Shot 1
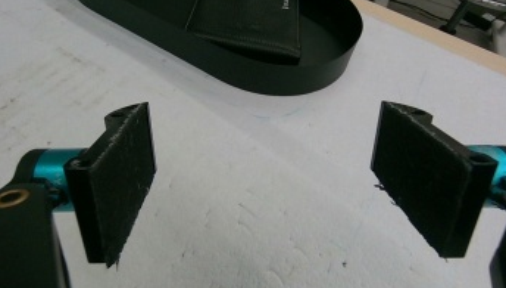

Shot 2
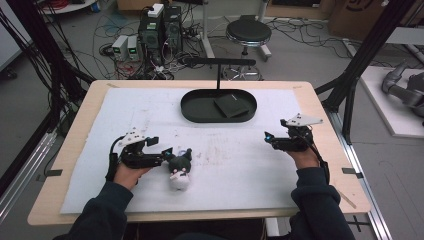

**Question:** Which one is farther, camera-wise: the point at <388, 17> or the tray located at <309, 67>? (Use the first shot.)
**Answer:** the point at <388, 17>

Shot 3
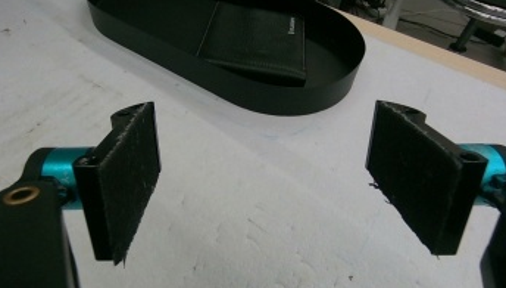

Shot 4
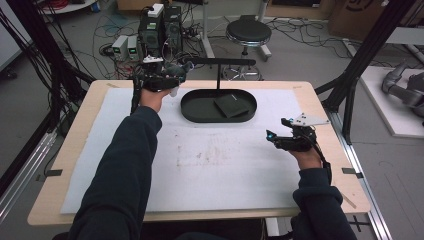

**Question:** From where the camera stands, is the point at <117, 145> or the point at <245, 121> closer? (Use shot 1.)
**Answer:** the point at <117, 145>

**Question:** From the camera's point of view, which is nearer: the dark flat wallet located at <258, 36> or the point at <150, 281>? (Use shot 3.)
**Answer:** the point at <150, 281>

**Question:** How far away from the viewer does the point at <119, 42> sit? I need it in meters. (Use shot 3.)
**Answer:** roughly 0.298 m

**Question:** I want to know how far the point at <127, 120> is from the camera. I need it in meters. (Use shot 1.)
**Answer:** roughly 0.091 m

